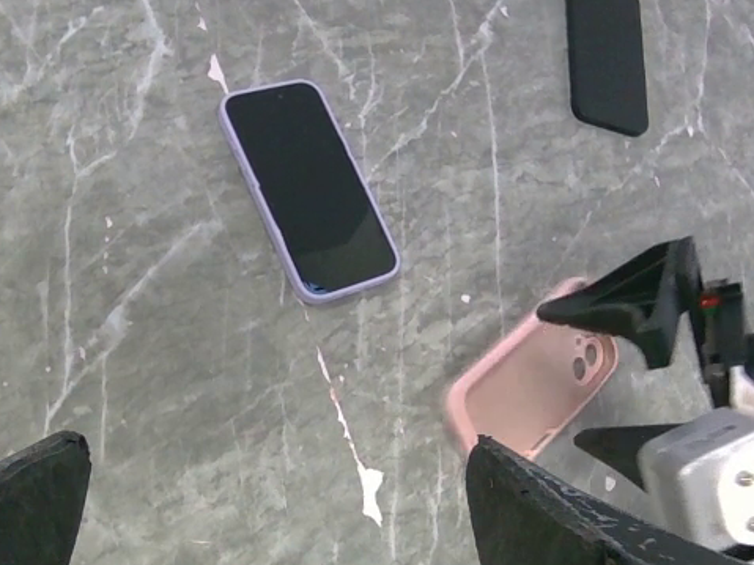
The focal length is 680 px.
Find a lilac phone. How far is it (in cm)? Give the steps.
Position in the image: (310, 192)
Edge pixels: (263, 86), (355, 291)
Span in pixels = sqrt((355 - 263)^2 + (291 - 86)^2) = 225 px
True span ≈ 15.2 cm
Depth = focal length * true span / span in pixels = 680 * 15.2 / 225 = 45.9 cm
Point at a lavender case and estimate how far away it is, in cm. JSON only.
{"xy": [310, 298], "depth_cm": 42.1}
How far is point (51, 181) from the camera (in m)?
0.400
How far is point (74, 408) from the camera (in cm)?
37.0
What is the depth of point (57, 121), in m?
0.412
